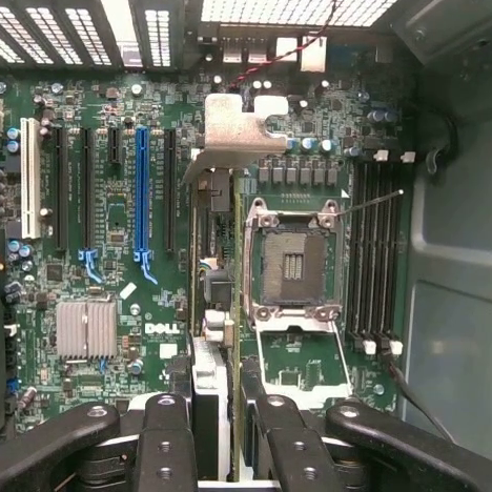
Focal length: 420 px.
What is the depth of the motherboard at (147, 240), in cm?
32.1
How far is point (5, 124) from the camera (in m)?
0.303
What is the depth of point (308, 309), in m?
0.321
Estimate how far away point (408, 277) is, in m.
0.322
